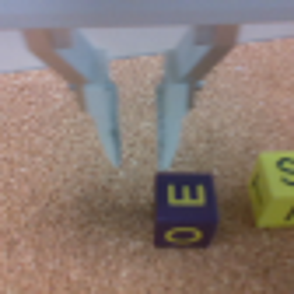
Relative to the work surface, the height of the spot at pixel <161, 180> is 3 centimeters.
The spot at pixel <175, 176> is 3 centimeters above the work surface.
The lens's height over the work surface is 22 centimeters.
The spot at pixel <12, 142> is 0 centimeters above the work surface.
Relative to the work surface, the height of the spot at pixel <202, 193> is 3 centimeters.
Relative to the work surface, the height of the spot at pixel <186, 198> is 3 centimeters.
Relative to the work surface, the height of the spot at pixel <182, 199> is 3 centimeters.
